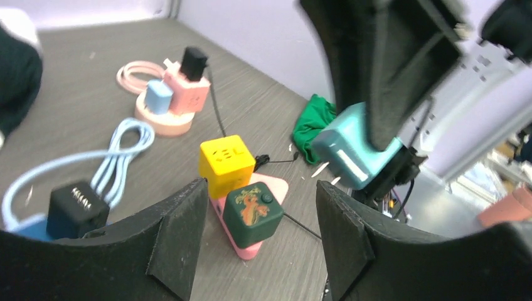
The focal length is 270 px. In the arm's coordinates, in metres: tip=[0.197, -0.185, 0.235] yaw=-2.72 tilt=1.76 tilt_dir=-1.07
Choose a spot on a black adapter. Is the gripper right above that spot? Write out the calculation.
Black adapter: pixel (78, 210)
Going straight down, the gripper lands: below the picture
Error right in the picture ≈ -0.104 m
Error up in the picture ≈ 0.018 m
Picture right, in the arm's axes = (cos(yaw), sin(yaw)) = (cos(-2.72), sin(-2.72)) = (-0.912, -0.409)
Picture up, in the arm's axes = (-sin(yaw), cos(yaw)) = (0.409, -0.912)
Move = error right × picture right + error up × picture up = -0.104 × (-0.912, -0.409) + 0.018 × (0.409, -0.912) = (0.102, 0.026) m
Goal = tip + move = (0.197, -0.185) + (0.102, 0.026) = (0.299, -0.159) m
Distance to move = √(0.102² + 0.026²) = 0.105 m
Lined up (within 0.02 m)? 0.105 ≥ 0.02, so no
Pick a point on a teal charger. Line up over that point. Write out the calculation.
Teal charger: pixel (342, 147)
Going straight down, the gripper lands: below the picture
Error right in the picture ≈ 0.042 m
Error up in the picture ≈ 0.023 m
Picture right, in the arm's axes = (cos(yaw), sin(yaw)) = (cos(-2.72), sin(-2.72)) = (-0.912, -0.409)
Picture up, in the arm's axes = (-sin(yaw), cos(yaw)) = (0.409, -0.912)
Move = error right × picture right + error up × picture up = 0.042 × (-0.912, -0.409) + 0.023 × (0.409, -0.912) = (-0.029, -0.038) m
Goal = tip + move = (0.197, -0.185) + (-0.029, -0.038) = (0.168, -0.223) m
Distance to move = √((-0.029)² + (-0.038)²) = 0.048 m
Lined up already (within 0.02 m)? 0.048 ≥ 0.02, so no
